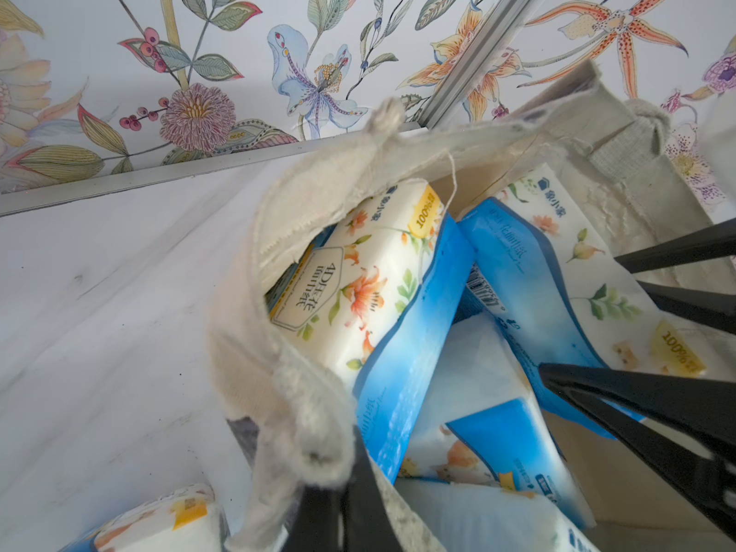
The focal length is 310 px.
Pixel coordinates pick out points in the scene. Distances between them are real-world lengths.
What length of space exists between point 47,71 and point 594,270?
1.312ft

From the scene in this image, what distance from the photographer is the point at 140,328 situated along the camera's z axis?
26.7 centimetres

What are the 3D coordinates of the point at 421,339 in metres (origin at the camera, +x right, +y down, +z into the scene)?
(0.024, 0.027, 0.146)

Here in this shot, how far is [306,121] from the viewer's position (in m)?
0.461

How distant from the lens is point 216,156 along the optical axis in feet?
1.303

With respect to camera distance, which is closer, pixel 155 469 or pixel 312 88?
pixel 155 469

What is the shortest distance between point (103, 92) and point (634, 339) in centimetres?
42.2

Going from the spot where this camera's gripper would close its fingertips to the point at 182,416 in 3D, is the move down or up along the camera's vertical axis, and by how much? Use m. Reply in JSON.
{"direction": "down", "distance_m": 0.066}

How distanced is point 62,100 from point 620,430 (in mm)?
430

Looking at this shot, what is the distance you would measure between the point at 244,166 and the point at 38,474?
33.1 cm

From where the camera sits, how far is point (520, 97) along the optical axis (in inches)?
21.51

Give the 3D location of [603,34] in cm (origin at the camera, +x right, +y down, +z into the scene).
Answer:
(32.5, -31.6, 45.5)

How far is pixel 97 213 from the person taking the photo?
285 millimetres

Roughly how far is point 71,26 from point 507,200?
0.332 m

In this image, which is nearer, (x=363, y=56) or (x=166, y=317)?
(x=166, y=317)

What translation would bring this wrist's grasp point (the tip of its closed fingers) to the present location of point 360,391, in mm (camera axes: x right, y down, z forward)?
(5, -6, 27)

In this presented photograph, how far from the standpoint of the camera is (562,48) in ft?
1.600

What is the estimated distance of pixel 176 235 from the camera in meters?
0.313

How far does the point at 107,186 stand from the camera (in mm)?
305

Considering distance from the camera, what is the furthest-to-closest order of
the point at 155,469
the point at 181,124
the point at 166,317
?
the point at 181,124, the point at 166,317, the point at 155,469

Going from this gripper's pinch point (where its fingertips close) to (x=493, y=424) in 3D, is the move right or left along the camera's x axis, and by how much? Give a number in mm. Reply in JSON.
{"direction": "right", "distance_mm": 70}

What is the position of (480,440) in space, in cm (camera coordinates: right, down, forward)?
(5.6, 7.8, 16.4)

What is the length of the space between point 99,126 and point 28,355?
0.204 m

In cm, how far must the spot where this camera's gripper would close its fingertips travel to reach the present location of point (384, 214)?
8.7

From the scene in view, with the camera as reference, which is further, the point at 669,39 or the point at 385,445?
the point at 669,39

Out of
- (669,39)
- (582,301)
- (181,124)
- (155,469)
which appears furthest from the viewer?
(669,39)

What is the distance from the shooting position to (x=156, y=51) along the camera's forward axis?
263 millimetres
